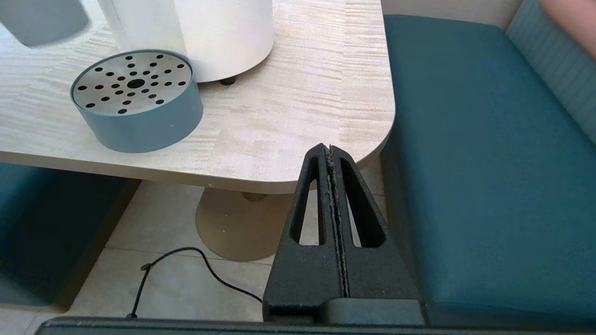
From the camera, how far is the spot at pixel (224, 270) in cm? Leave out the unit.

97.9

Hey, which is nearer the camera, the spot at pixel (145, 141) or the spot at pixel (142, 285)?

spot at pixel (145, 141)

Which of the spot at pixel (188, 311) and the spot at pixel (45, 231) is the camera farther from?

spot at pixel (188, 311)

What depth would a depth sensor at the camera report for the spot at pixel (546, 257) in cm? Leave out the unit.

57.8

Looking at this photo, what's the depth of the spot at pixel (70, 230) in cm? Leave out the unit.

83.6

